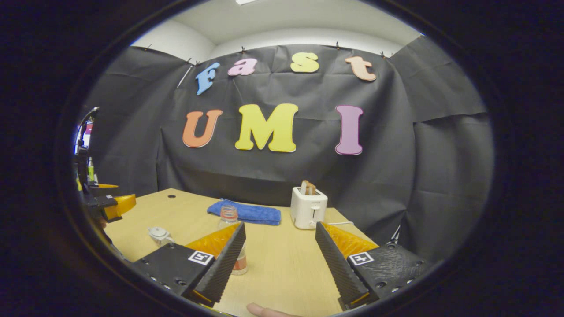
The surface at (267,81) is at a depth of thirty-two inches.
The surface at (210,143) is at a depth of thirty-four inches.
The surface at (309,198) is at a depth of twenty-one inches.
The surface at (345,224) is at a depth of twenty-two inches.
